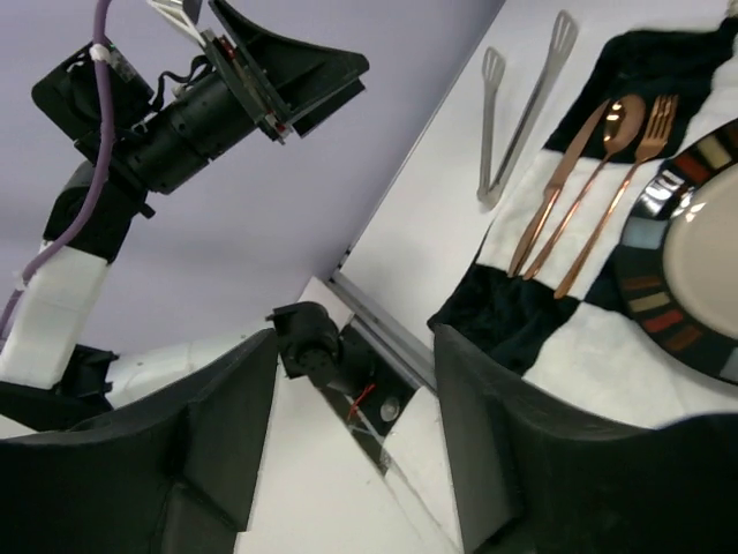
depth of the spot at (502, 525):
2.9 in
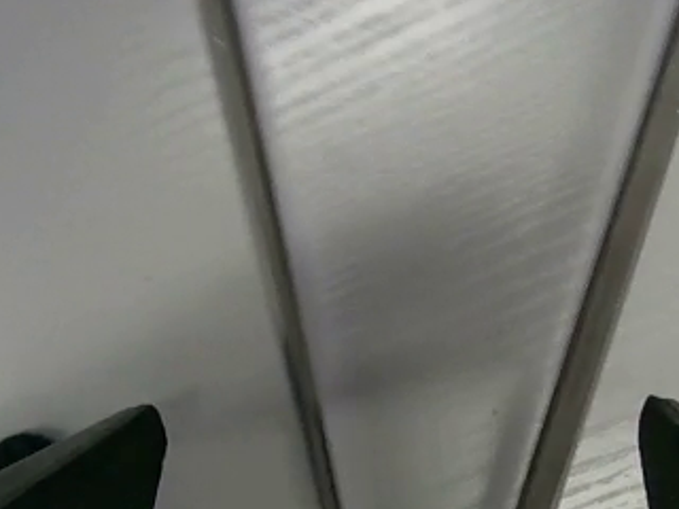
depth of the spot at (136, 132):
7.5 in
